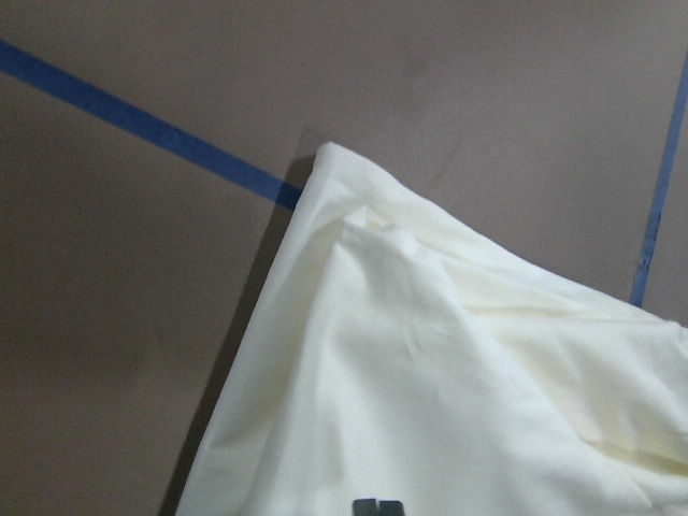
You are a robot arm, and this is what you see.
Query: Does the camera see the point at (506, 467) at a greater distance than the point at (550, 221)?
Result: No
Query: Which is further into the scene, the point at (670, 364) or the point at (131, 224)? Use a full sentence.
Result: In terms of distance to the camera, between the point at (670, 364) and the point at (131, 224) the larger belongs to the point at (670, 364).
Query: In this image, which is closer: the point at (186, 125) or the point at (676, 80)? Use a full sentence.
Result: Between the point at (186, 125) and the point at (676, 80), the one that comes first in depth is the point at (186, 125).
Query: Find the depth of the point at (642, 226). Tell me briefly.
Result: The point at (642, 226) is at a depth of 30.9 centimetres.
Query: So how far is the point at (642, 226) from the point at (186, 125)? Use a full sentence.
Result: The Euclidean distance from the point at (642, 226) to the point at (186, 125) measures 27.2 centimetres.
